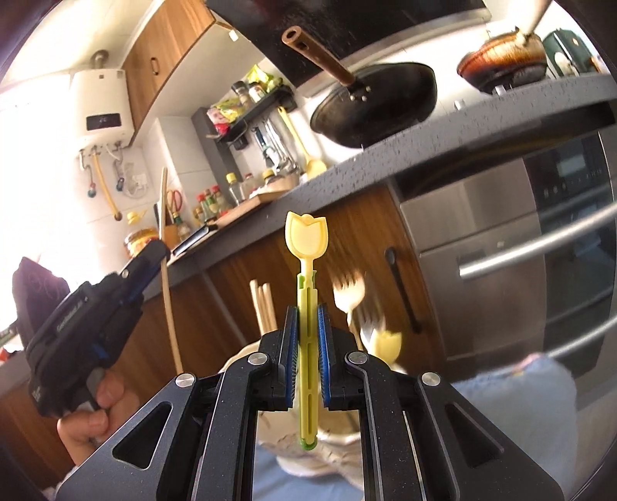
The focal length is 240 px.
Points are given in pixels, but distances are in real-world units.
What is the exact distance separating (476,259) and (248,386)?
302mm

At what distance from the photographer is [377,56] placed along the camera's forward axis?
61.8 cm

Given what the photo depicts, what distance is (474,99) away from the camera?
0.545 metres

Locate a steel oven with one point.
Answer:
[520, 251]

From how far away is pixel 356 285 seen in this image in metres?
0.179

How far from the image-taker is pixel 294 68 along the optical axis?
2.259ft

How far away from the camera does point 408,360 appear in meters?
0.383

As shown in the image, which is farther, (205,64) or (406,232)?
(205,64)

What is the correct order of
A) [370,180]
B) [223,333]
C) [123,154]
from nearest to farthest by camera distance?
[370,180] → [223,333] → [123,154]

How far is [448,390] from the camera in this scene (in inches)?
2.18

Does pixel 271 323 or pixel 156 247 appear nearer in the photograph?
pixel 156 247

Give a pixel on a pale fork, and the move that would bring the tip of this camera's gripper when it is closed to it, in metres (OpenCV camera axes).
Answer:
[349, 295], offset (0.030, -0.006, 0.050)

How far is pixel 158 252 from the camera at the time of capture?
0.502 feet

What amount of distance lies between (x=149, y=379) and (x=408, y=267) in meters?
0.536

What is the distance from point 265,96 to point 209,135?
1.129 feet

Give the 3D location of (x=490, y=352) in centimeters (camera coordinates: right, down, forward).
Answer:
(32.0, 17.2, 30.1)

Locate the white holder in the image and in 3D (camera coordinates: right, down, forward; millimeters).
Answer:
(277, 429), at (-25, 139, 150)

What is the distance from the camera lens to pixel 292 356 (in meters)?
0.084

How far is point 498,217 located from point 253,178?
3.233 ft

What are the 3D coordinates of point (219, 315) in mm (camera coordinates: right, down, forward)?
(-227, 154, 561)
